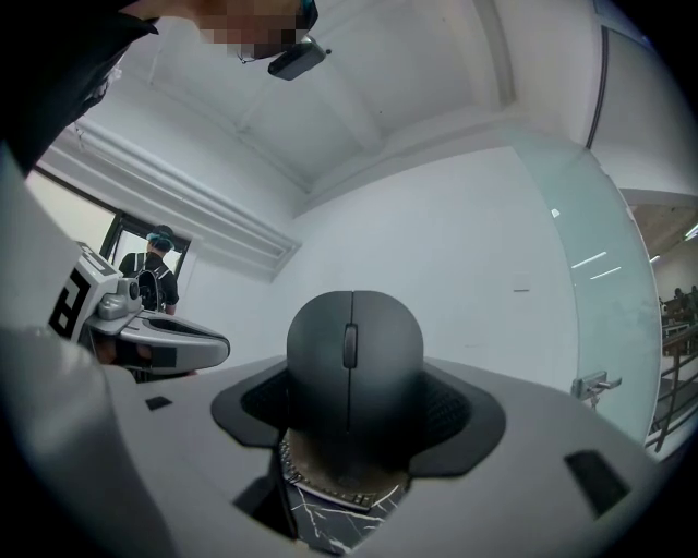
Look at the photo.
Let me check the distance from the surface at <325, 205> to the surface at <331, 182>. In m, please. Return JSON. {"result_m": 0.6}
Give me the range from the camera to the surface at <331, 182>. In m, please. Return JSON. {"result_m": 2.0}
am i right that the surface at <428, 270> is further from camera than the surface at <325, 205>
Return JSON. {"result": false}
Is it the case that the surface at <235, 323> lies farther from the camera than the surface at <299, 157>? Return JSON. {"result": false}
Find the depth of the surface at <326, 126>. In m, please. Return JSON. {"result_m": 1.5}
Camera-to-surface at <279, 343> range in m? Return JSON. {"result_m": 1.5}
